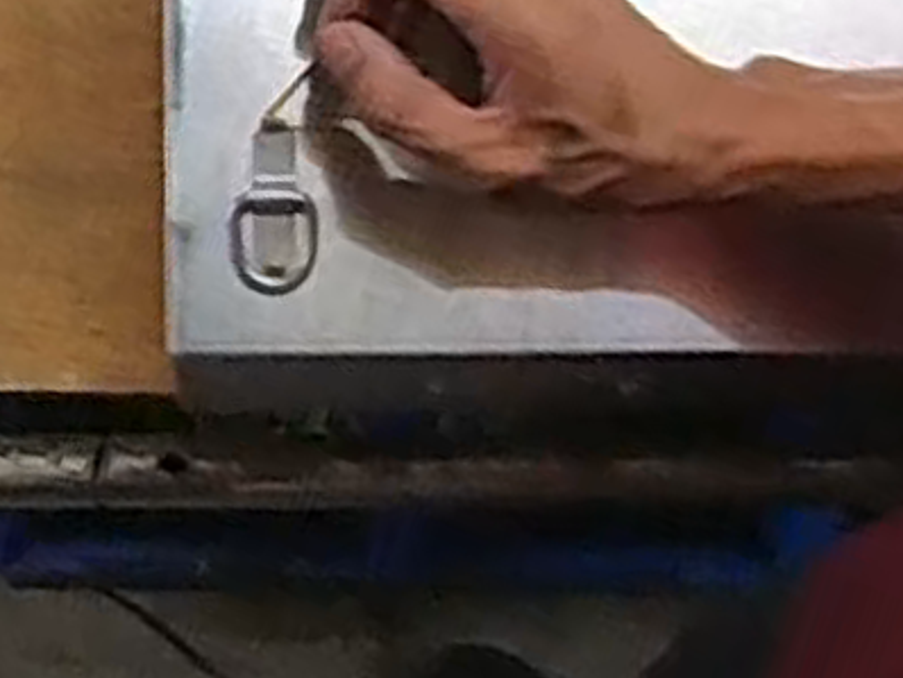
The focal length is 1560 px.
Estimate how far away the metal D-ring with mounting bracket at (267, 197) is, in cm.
53.3
